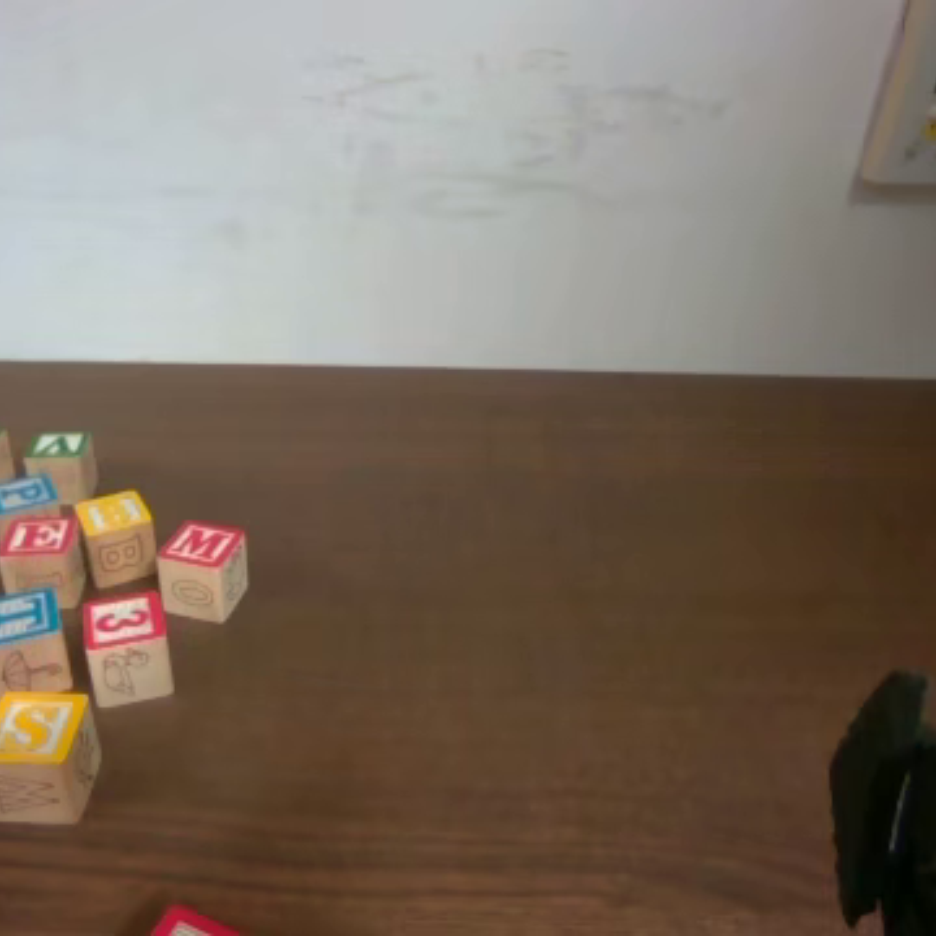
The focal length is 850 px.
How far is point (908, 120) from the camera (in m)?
0.54
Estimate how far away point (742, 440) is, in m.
0.55
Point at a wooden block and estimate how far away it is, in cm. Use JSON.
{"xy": [37, 757], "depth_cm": 27.2}
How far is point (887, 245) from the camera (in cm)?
59.2
